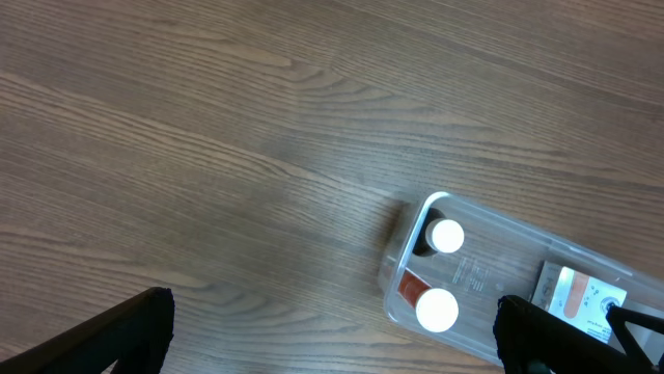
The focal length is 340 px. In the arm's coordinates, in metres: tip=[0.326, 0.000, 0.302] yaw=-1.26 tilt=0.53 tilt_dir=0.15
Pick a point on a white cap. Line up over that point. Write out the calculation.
White cap: pixel (437, 306)
Where the gripper would land: (308, 232)
Offset right in the picture ≈ 0.100 m
Offset up in the picture ≈ -0.049 m
Picture right, in the arm's axes = (cos(yaw), sin(yaw)) = (cos(-1.26), sin(-1.26)) = (0.306, -0.952)
Picture up, in the arm's axes = (-sin(yaw), cos(yaw)) = (0.952, 0.306)
Move = offset right · picture right + offset up · picture up = 0.100 · (0.306, -0.952) + (-0.049) · (0.952, 0.306) = (-0.016, -0.110) m
Goal = tip + move = (0.326, 0.000) + (-0.016, -0.110) = (0.310, -0.110) m
Distance to move = √((-0.016)² + (-0.110)²) = 0.111 m
Already lined up (within 0.02 m)? 0.111 ≥ 0.02, so no
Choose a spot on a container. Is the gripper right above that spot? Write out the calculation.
Container: pixel (482, 271)
Where the gripper would land: (308, 232)
Offset right in the picture ≈ 0.216 m
Offset up in the picture ≈ -0.047 m
Picture right, in the arm's axes = (cos(yaw), sin(yaw)) = (cos(-1.26), sin(-1.26)) = (0.306, -0.952)
Picture up, in the arm's axes = (-sin(yaw), cos(yaw)) = (0.952, 0.306)
Move = offset right · picture right + offset up · picture up = 0.216 · (0.306, -0.952) + (-0.047) · (0.952, 0.306) = (0.021, -0.220) m
Goal = tip + move = (0.326, 0.000) + (0.021, -0.220) = (0.347, -0.220) m
Distance to move = √(0.021² + (-0.220)²) = 0.221 m
Lined up (within 0.02 m)? 0.221 ≥ 0.02, so no
